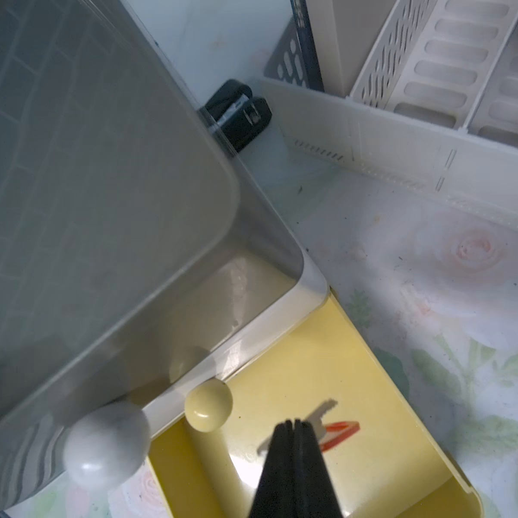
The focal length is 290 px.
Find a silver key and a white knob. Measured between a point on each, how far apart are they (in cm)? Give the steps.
Silver key: at (321, 411), depth: about 25.9 cm
White knob: at (106, 441), depth: about 10.4 cm
Gap in the image plane: about 11.4 cm
Depth gap = 25.9 - 10.4 = 15.5 cm
Straight-line distance = sqrt(gap in the image plane^2 + depth gap^2) = sqrt(11.4^2 + 15.5^2) = 19.2 cm
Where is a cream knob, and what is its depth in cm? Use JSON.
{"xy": [207, 405], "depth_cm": 17.1}
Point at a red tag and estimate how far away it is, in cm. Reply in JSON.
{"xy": [339, 433], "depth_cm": 25.2}
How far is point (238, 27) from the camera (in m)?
0.382
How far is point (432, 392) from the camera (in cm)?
24.2
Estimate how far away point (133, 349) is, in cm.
8.6
